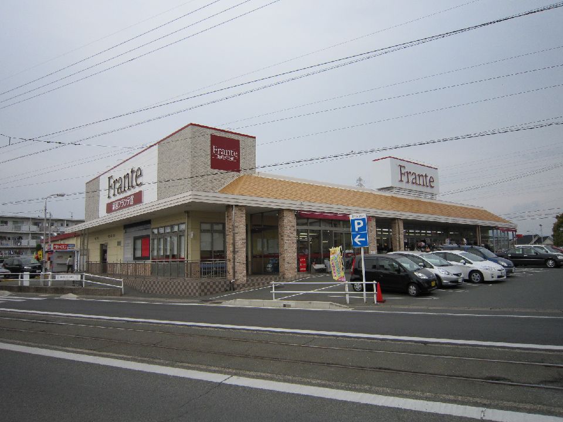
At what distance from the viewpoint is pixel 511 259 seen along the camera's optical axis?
91.6 ft

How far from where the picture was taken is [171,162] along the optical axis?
2525 cm

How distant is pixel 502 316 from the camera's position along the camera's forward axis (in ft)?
36.9

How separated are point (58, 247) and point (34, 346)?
3172 cm

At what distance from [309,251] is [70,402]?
68.6 ft

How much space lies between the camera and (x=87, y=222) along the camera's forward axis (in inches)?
1268

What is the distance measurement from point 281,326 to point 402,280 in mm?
7556

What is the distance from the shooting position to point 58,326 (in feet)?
38.5

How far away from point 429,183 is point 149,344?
36926 mm

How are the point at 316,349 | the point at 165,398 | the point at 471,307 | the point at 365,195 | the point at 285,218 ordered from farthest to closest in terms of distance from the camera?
the point at 365,195
the point at 285,218
the point at 471,307
the point at 316,349
the point at 165,398

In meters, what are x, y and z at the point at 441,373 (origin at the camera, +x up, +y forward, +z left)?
(-2.46, 6.23, -2.43)

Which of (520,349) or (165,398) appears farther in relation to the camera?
(520,349)

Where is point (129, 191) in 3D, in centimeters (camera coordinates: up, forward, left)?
(138, 2967, 1095)

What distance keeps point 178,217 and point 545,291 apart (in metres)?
18.8

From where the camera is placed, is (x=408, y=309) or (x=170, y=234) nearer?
(x=408, y=309)

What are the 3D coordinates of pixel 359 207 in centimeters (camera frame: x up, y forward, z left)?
(22, 2748, -524)

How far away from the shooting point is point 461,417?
4594 millimetres

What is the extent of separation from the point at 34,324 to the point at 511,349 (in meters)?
12.5

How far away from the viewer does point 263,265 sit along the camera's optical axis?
2555 cm

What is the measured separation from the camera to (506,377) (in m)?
5.93

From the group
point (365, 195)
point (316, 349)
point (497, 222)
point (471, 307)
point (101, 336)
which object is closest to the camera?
point (316, 349)

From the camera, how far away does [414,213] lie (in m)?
32.0

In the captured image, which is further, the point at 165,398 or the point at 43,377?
the point at 43,377
